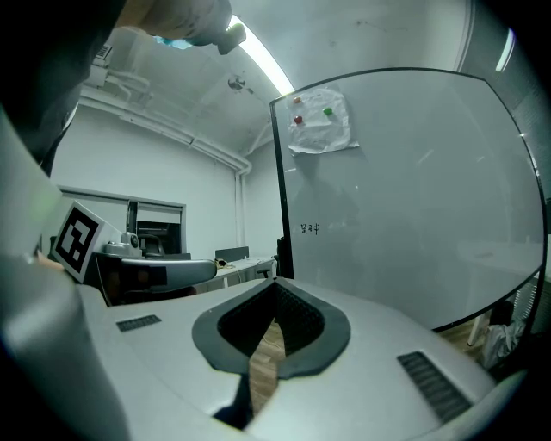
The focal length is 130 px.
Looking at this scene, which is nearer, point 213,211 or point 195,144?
point 195,144

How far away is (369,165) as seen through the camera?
281 mm

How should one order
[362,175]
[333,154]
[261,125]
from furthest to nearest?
1. [261,125]
2. [333,154]
3. [362,175]

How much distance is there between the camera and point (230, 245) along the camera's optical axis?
247.6 cm

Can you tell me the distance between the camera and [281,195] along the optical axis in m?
0.39

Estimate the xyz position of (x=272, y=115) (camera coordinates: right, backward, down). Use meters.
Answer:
(-0.013, -0.440, -0.406)

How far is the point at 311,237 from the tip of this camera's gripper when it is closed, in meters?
0.26

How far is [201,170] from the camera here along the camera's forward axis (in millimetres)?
2200

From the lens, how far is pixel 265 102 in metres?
1.57

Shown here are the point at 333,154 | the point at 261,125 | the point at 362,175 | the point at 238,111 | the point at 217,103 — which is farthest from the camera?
the point at 261,125

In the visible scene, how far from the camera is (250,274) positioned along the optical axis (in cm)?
269.0

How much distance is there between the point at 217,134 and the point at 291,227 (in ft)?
10.26

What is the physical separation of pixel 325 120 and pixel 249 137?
3044 millimetres

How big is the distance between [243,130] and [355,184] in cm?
308.5

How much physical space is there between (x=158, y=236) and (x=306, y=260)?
2.29m

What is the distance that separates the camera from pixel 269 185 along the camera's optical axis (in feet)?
8.69

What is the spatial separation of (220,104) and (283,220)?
2.72 metres

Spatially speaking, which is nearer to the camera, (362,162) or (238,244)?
(362,162)

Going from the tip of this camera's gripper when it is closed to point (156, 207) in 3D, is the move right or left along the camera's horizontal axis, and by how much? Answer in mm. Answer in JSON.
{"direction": "left", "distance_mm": 1823}

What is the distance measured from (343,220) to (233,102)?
277.5 cm

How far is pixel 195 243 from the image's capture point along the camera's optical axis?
191.6 cm

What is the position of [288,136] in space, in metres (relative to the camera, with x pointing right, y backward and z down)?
(0.044, -0.395, -0.273)

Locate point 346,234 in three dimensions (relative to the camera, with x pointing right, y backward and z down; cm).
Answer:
(17.6, -30.1, 4.1)

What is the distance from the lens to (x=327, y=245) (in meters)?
0.32

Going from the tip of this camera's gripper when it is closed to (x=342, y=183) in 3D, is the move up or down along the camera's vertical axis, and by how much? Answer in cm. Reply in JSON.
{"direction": "up", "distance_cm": 14.5}

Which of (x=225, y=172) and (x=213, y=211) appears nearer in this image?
(x=213, y=211)

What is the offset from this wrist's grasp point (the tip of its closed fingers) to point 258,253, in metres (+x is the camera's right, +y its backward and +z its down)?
(-0.345, -2.528, 0.683)
